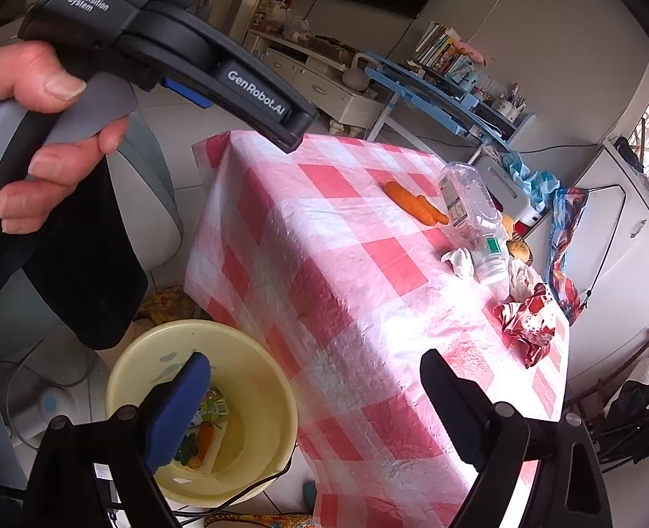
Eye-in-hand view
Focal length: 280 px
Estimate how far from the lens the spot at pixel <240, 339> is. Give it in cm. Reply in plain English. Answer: The distance between the camera and the spot at pixel <240, 339> comes out to 31.1 centimetres.
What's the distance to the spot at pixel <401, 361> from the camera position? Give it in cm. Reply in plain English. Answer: The depth of the spot at pixel <401, 361> is 17.1 centimetres.
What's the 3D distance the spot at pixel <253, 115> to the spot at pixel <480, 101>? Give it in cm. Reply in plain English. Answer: Measured in 3D, the distance from the spot at pixel <253, 115> to the spot at pixel <480, 101> is 154.7 centimetres.
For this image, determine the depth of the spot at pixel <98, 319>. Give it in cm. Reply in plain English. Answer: From where the picture was taken, the spot at pixel <98, 319> is about 24.3 centimetres away.
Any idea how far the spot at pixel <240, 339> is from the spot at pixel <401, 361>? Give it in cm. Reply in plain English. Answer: The distance from the spot at pixel <240, 339> to the spot at pixel <401, 361> is 20.8 centimetres.
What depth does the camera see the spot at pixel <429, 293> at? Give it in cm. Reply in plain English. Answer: The spot at pixel <429, 293> has a depth from the camera of 23.5 centimetres.
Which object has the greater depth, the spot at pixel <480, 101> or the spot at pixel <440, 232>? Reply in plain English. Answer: Checking the spot at pixel <480, 101> against the spot at pixel <440, 232>, the farther from the camera turns out to be the spot at pixel <480, 101>.
